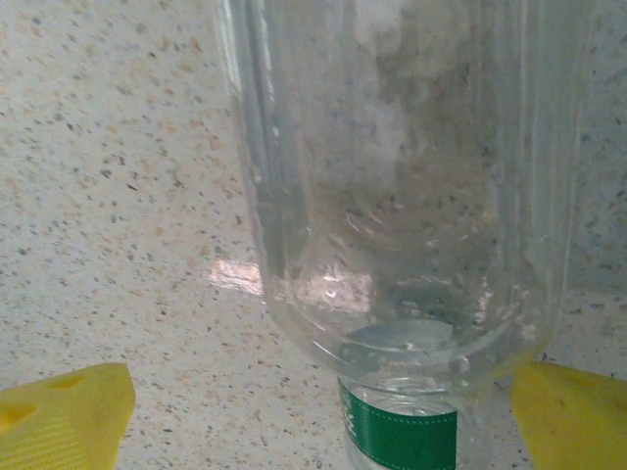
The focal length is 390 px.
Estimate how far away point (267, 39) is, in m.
0.111
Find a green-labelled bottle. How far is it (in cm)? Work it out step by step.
Location: (402, 196)
Endpoints: (254, 235), (567, 235)
Apparent size = 567 - 254 = 313 px
Physical size ≈ 9.6 cm
Depth = focal length * physical size / apparent size = 390 * 9.6 / 313 = 12.0 cm
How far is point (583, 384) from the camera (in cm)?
7.6
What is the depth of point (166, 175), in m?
0.138
